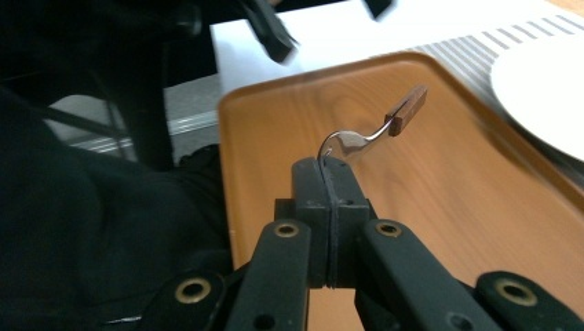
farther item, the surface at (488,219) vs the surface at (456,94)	surface at (456,94)
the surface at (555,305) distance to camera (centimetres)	5.2
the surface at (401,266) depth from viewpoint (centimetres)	5.9
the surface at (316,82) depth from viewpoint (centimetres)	36.6
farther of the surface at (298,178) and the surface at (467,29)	surface at (467,29)
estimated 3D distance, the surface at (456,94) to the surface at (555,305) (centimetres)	31.9
